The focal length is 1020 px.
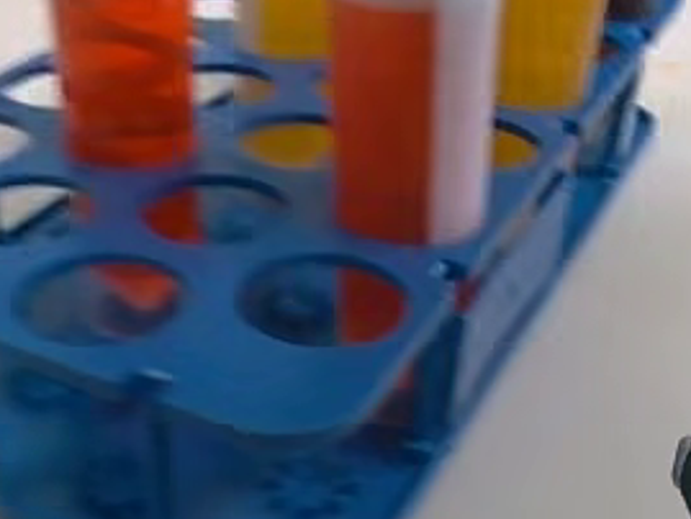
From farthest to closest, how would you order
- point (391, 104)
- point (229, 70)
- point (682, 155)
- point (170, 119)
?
point (682, 155)
point (229, 70)
point (170, 119)
point (391, 104)

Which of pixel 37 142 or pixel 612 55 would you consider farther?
pixel 612 55

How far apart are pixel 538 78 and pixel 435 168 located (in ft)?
0.22

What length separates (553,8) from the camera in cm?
22.8

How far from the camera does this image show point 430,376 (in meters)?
0.18

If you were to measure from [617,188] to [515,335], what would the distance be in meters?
0.09

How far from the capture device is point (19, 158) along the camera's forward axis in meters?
0.21

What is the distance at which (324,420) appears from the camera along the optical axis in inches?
5.48

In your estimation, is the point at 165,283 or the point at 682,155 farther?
the point at 682,155

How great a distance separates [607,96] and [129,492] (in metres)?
0.15

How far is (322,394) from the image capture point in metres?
0.14

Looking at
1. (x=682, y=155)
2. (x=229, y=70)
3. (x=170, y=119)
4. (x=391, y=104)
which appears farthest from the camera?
(x=682, y=155)

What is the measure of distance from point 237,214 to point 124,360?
0.06m

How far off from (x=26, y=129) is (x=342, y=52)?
0.08 meters

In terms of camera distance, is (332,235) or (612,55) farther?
(612,55)

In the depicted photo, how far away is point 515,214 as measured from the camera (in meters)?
0.20

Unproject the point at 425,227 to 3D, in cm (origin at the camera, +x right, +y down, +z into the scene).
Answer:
(1.4, -0.5, 18.2)

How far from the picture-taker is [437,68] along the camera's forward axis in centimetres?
17.2

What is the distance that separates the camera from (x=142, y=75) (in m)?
0.20

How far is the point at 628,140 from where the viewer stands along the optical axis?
0.31 metres

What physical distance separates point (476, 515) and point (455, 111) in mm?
72

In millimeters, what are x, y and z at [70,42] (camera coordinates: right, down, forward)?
(-53, -41, 195)

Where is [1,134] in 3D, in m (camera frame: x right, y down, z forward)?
(-0.088, -0.032, 0.257)
